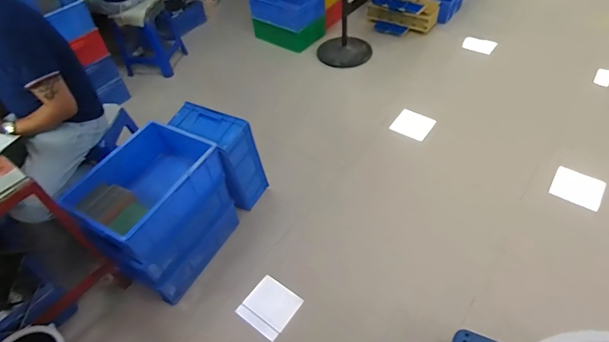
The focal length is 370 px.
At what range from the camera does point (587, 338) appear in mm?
649

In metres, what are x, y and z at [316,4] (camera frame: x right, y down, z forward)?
(0.083, -1.135, 2.546)

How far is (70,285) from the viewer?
1319 mm

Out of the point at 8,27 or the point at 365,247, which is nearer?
the point at 8,27

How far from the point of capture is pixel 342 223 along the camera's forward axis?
2.08 metres

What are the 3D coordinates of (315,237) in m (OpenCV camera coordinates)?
(0.057, 0.364, 2.031)

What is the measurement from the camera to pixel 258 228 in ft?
6.87

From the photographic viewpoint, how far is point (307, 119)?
2.11 m

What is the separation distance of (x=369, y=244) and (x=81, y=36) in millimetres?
1866

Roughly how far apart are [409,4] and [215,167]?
6.313 feet

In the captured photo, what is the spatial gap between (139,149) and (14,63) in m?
0.44

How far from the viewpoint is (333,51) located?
2.58 meters

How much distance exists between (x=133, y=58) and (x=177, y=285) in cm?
169.1

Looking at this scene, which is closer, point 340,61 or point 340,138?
point 340,138

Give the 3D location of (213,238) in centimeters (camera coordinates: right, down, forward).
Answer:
(-36.5, 27.1, 150.1)

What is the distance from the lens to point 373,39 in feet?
8.97

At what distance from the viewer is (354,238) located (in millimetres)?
2061

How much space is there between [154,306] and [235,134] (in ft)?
2.48

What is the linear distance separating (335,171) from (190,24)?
1.56 meters

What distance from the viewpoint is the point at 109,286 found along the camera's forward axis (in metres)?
1.46

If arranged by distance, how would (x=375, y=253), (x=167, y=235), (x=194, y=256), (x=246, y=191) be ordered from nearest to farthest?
(x=167, y=235), (x=194, y=256), (x=246, y=191), (x=375, y=253)

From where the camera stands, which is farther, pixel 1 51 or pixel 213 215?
pixel 213 215

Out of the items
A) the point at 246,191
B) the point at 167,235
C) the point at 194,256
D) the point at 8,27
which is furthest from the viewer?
the point at 246,191
